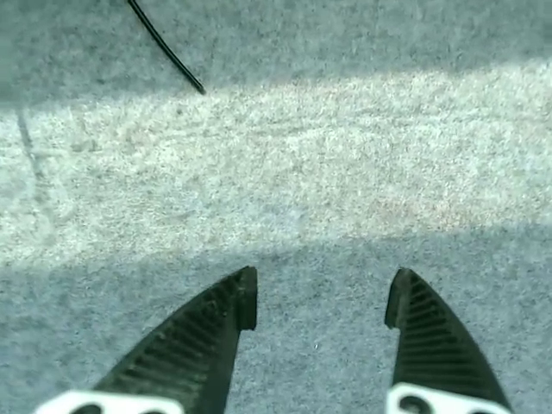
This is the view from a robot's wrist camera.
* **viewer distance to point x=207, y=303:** 0.108m
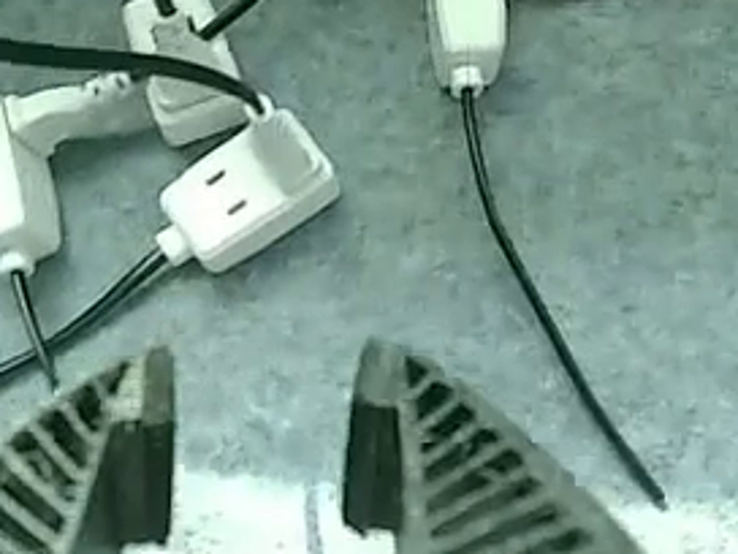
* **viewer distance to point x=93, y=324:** 0.370m
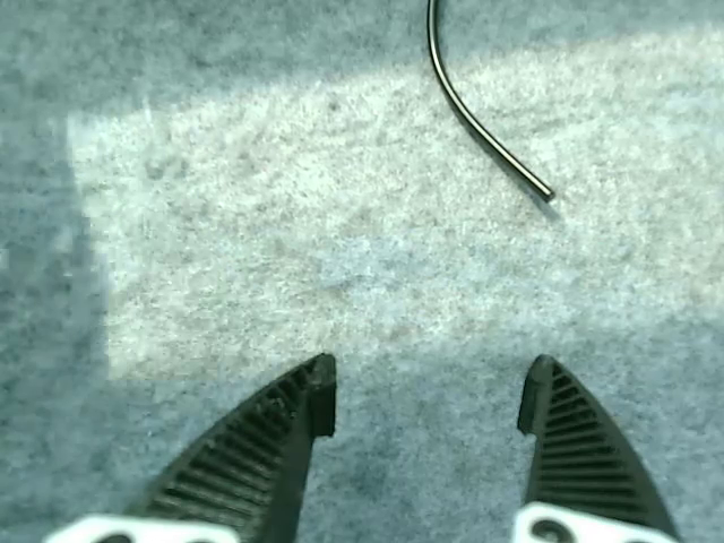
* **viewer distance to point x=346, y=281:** 0.144m
